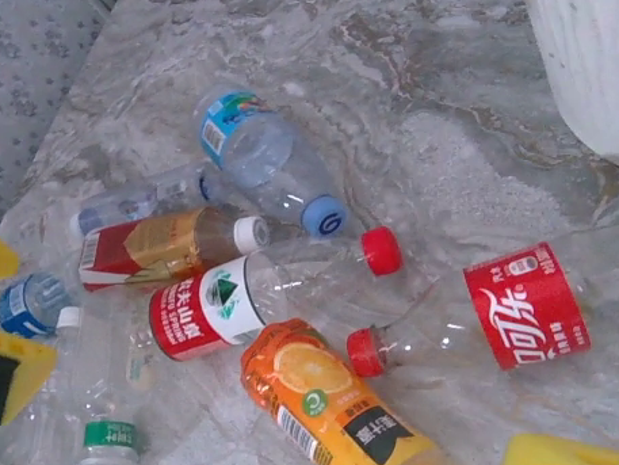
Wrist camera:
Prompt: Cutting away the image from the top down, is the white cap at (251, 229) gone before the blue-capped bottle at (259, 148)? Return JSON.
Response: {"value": "no"}

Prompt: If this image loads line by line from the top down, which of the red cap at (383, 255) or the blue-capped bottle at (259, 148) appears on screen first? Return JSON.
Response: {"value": "the blue-capped bottle"}

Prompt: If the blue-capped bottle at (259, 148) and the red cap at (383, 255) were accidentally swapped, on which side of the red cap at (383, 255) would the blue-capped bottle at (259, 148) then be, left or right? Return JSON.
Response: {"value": "right"}

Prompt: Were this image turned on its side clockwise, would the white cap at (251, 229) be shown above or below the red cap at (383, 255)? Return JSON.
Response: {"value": "above"}

